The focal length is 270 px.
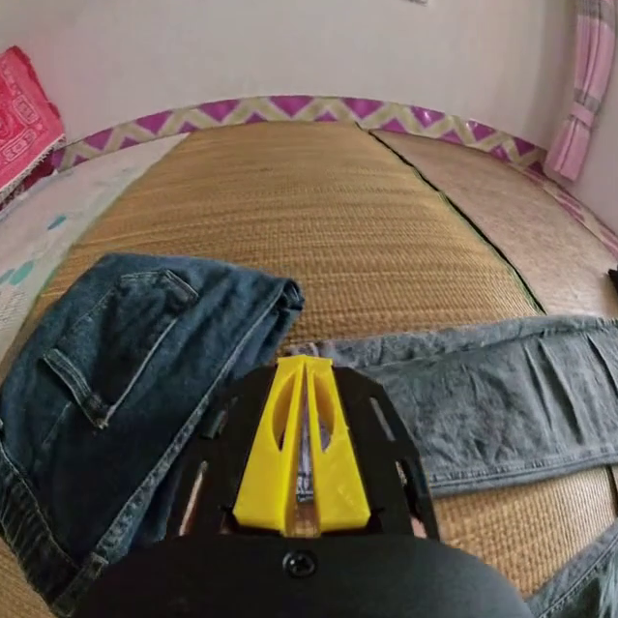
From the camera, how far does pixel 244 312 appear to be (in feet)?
0.947

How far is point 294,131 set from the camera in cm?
134.2

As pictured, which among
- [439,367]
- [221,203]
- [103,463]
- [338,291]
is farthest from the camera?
[221,203]

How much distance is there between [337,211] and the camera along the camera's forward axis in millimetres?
652

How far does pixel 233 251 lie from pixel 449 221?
0.550 metres

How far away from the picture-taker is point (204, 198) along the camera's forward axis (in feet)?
2.375

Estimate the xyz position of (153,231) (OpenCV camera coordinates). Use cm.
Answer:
(-38.3, -20.3, 61.1)

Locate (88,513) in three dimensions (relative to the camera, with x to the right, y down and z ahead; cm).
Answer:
(-17.6, 14.9, 13.0)

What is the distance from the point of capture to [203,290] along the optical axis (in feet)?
1.004

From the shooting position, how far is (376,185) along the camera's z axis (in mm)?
795

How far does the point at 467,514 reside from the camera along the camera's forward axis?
8.40 inches

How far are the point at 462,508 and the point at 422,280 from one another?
0.371 meters

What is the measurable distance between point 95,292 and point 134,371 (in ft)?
0.585

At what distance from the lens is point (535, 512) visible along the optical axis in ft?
0.654

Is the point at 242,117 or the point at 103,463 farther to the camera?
the point at 242,117

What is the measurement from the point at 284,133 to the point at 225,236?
105.0 centimetres

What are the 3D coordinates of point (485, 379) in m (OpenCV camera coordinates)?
(0.243, 0.089, 0.320)

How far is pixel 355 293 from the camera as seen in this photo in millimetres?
444

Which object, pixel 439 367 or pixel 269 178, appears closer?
pixel 439 367

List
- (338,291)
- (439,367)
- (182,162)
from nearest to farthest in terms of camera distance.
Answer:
(439,367) → (338,291) → (182,162)

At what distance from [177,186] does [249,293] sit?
2.446 ft

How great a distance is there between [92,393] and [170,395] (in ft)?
0.300
